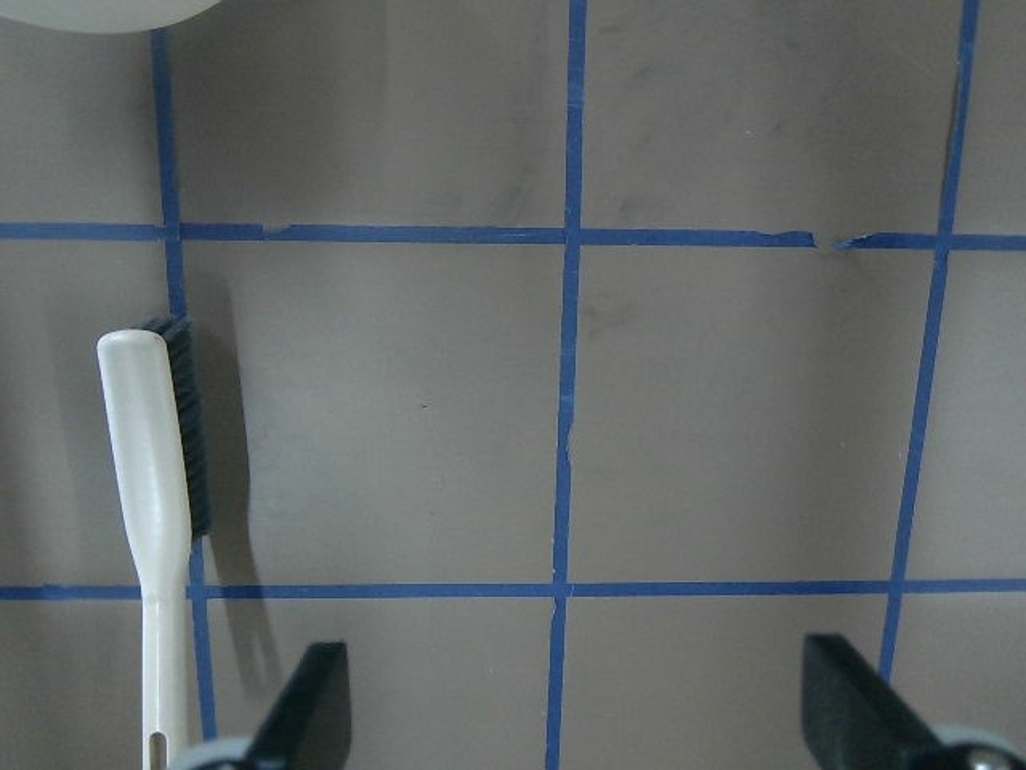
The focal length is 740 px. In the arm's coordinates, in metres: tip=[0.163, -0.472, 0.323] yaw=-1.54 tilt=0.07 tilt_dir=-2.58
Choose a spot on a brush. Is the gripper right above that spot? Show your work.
Brush: pixel (148, 368)
Where the gripper would land: (519, 400)
Error right in the image ~ -0.208 m
Error up in the image ~ 0.033 m
Image right, in the arm's axes = (cos(yaw), sin(yaw)) = (cos(-1.54), sin(-1.54)) = (0.031, -1.000)
Image up, in the arm's axes = (-sin(yaw), cos(yaw)) = (1.000, 0.031)
Move = error right * image right + error up * image up = -0.208 * (0.031, -1.000) + 0.033 * (1.000, 0.031) = (0.027, 0.209) m
New position = tip + move = (0.163, -0.472) + (0.027, 0.209) = (0.190, -0.263) m
Length of the move = sqrt(0.027**2 + 0.209**2) = 0.211 m
Lined up (within 0.02 m)? 0.211 >= 0.02, so no
